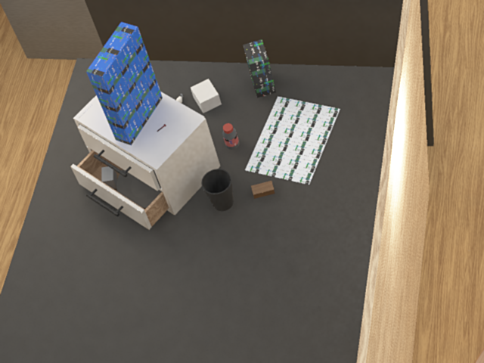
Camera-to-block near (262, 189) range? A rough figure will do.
3.4 m

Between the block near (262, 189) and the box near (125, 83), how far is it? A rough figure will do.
0.5 m

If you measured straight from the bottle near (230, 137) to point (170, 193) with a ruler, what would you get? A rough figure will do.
0.3 m

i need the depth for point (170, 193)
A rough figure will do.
3.4 m

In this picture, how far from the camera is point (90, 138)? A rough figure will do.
3.4 m

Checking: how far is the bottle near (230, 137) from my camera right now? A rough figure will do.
3.5 m

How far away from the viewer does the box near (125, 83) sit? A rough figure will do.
3.2 m

